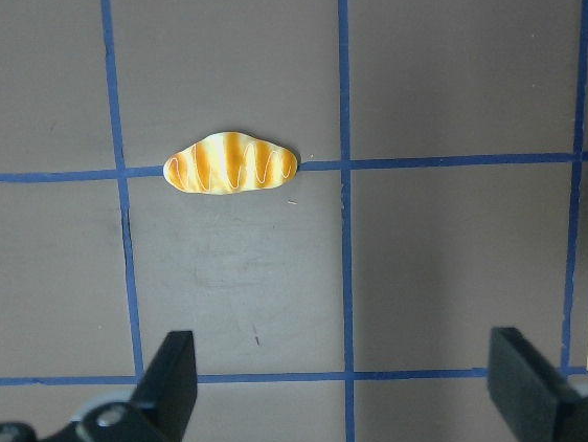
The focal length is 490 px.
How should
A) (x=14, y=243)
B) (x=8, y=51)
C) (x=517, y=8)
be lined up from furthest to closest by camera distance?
(x=14, y=243) > (x=8, y=51) > (x=517, y=8)

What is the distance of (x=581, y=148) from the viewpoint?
498 millimetres

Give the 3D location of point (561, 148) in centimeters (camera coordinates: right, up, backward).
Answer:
(27.7, 7.5, -49.9)

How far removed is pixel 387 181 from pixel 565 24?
0.23 meters

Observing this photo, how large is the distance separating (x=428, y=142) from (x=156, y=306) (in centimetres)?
34.7

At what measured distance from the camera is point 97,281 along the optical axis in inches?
21.75

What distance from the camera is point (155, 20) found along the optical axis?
1.641 ft

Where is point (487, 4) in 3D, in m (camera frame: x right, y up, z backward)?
(0.192, 0.215, -0.479)

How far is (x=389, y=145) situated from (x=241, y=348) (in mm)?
279

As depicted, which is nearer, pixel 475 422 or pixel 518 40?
pixel 518 40

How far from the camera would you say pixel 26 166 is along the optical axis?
0.53 m

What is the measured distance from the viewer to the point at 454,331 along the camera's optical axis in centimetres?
54.0

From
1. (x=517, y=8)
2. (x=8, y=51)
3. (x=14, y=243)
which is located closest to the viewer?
(x=517, y=8)

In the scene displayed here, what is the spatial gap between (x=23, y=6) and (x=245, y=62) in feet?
0.77

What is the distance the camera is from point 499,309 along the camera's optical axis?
533mm

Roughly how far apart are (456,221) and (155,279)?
0.34 meters

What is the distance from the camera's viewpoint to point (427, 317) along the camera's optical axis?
21.23 inches

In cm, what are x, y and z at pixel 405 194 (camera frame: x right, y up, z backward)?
(11.8, 2.8, -51.7)

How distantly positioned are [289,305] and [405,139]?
219 mm

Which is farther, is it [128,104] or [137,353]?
[137,353]

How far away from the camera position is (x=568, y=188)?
19.91 inches

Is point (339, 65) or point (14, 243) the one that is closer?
point (339, 65)

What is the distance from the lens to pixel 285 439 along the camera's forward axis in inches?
22.60
